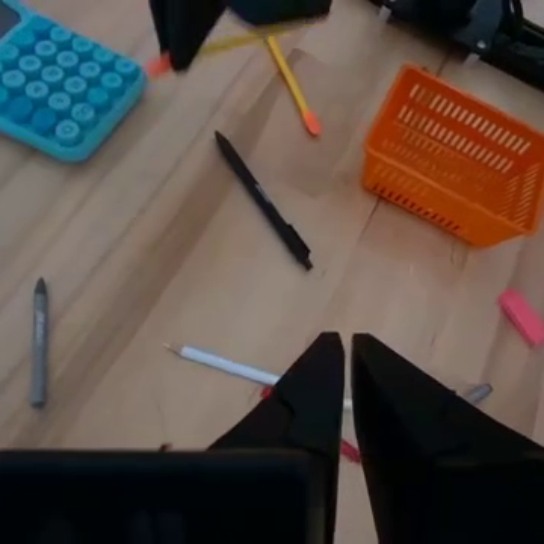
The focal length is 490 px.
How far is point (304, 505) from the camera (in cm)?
3.6
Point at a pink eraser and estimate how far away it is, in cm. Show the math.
Position in the image: (522, 316)
Edge pixels: (503, 292), (543, 342)
Apparent span = sqrt((543 - 503)**2 + (342 - 292)**2) = 64 px
True span ~ 5.1 cm
Distance = focal length * true span / apparent span = 490 * 5.1 / 64 = 39.0 cm
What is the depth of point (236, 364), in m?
0.342
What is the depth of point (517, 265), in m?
0.438
